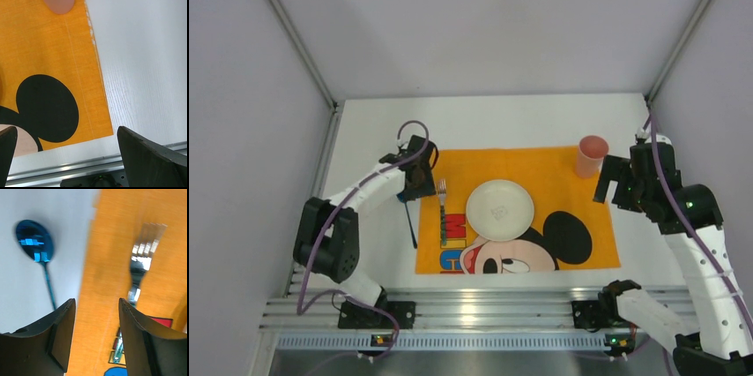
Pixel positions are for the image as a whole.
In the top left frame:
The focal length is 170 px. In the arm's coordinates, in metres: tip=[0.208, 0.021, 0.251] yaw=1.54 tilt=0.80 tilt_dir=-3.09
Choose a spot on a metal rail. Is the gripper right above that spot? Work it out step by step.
Metal rail: at (103, 167)
Spot straight below the gripper: (75, 106)
Gap right in the picture ≈ 0.069 m
Gap up in the picture ≈ -0.148 m
Picture right, in the arm's axes = (cos(yaw), sin(yaw)) = (cos(1.54), sin(1.54)) = (0.031, 1.000)
Picture up, in the arm's axes = (-sin(yaw), cos(yaw)) = (-1.000, 0.031)
Move = gap right · picture right + gap up · picture up = 0.069 · (0.031, 1.000) + (-0.148) · (-1.000, 0.031) = (0.150, 0.064) m
Goal = tip + move = (0.208, 0.021) + (0.150, 0.064) = (0.358, 0.085) m
Length of the move = √(0.150² + 0.064²) = 0.163 m
Lined up (within 0.02 m)? 0.163 ≥ 0.02, so no
